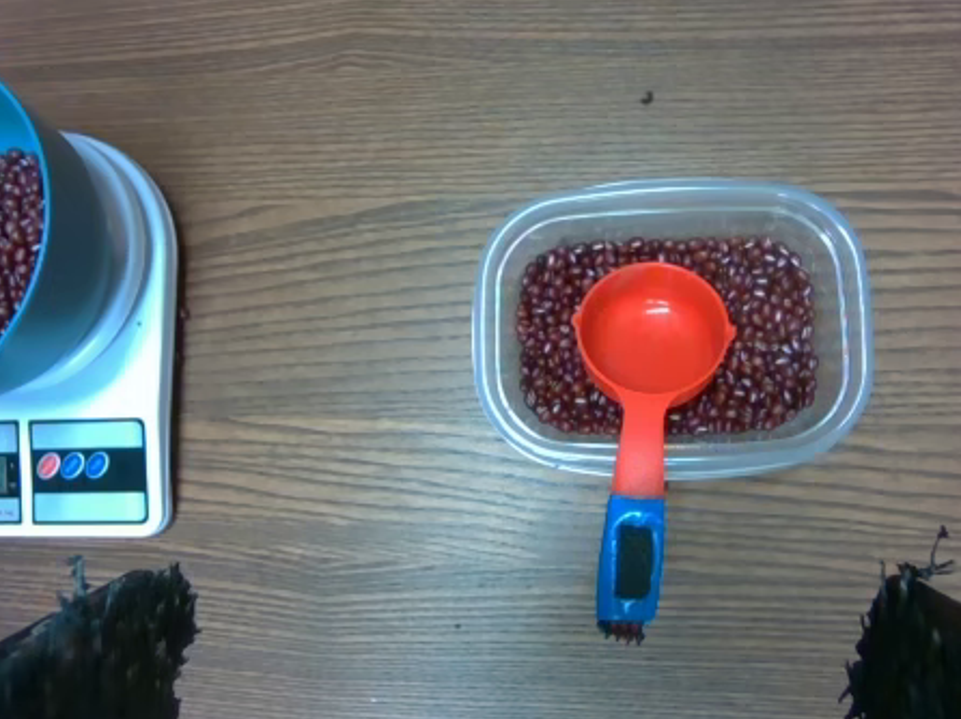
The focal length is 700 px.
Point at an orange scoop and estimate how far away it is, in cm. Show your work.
Pixel: (651, 321)
Edges: (580, 350), (691, 399)
Apparent size = sqrt((691 - 580)^2 + (399 - 350)^2) = 121 px
Physical size: about 5.3 cm
Distance = focal length * physical size / apparent size = 700 * 5.3 / 121 = 30.7 cm
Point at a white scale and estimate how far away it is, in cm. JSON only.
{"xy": [37, 463], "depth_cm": 37.1}
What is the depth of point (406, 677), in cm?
35.2
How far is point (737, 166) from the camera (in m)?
0.36
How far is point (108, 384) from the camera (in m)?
0.37
